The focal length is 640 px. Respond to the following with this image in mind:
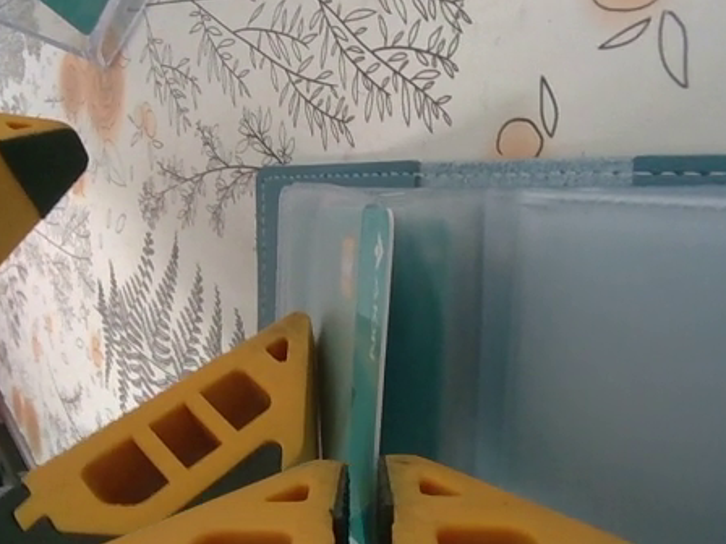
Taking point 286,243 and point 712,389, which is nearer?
point 712,389

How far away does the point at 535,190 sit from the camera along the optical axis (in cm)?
10.1

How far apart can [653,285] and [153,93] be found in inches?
7.08

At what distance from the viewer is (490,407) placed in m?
0.107

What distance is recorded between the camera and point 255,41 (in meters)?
0.162

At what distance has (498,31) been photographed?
0.106 meters

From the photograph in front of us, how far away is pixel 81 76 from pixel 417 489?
251 mm

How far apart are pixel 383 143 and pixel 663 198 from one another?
0.199 ft

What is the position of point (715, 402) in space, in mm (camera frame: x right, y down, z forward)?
(44, 16, 81)

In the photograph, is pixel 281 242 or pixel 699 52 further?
pixel 281 242

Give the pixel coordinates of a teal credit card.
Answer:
[373, 310]

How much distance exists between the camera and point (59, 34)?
0.747ft

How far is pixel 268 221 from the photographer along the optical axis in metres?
0.166

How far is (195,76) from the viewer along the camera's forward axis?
0.190 meters

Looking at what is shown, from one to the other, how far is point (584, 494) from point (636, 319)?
28mm

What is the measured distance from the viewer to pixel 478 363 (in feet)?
0.356

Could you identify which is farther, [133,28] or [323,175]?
[133,28]

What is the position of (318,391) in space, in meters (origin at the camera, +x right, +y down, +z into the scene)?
(-0.009, 0.024, 0.127)
